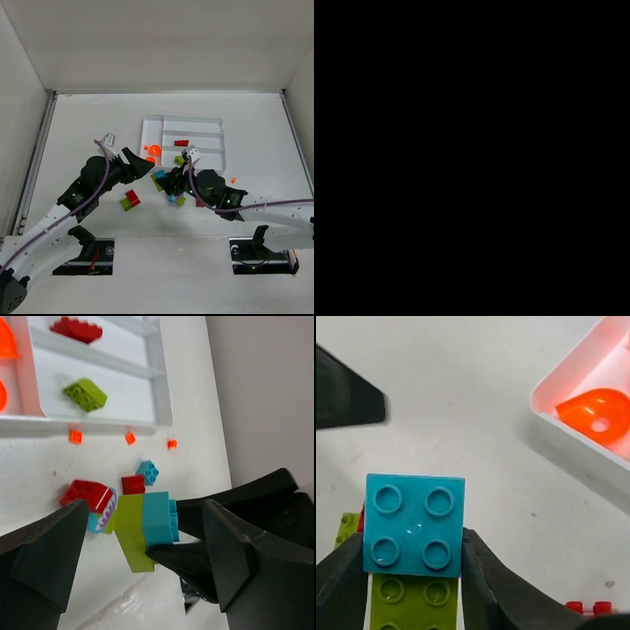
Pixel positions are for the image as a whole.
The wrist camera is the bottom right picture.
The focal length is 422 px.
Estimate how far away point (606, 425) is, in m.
0.301
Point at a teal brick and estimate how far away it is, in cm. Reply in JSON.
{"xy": [414, 524], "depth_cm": 13.0}
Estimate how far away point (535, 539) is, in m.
0.301
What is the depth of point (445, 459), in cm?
36.3
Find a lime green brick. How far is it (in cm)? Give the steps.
Pixel: (413, 613)
Opposite edges: (370, 612), (456, 617)
Size in pixels = sqrt((456 - 370)^2 + (617 - 612)^2) = 86 px
Real size ≈ 2.8 cm
Depth = focal length * real size / size in pixels = 422 * 2.8 / 86 = 13.7 cm
